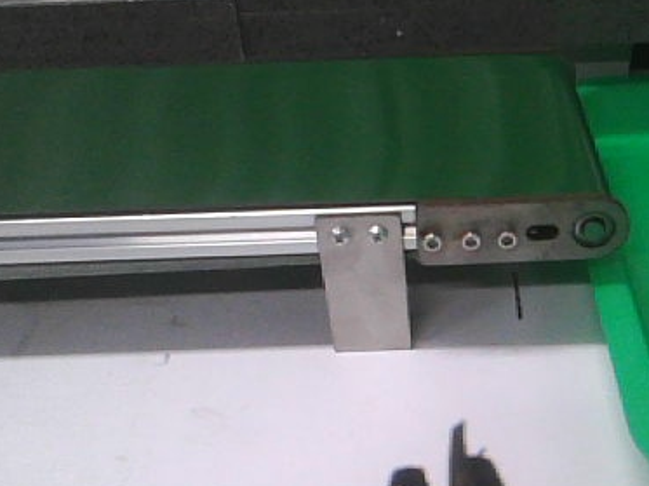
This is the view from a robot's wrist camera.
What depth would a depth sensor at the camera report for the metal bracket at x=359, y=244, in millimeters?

332 millimetres

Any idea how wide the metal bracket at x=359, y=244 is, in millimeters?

31 millimetres

